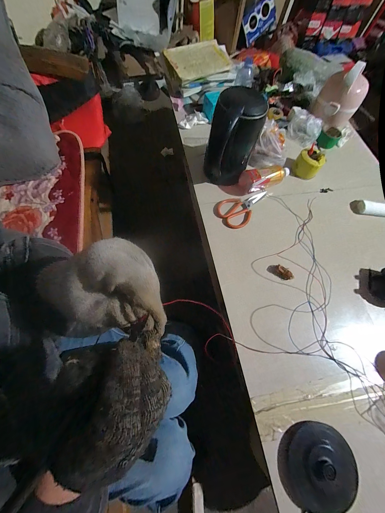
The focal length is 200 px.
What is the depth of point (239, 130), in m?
0.57
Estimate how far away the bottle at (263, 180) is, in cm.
68.5
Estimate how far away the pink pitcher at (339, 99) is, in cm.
80.7
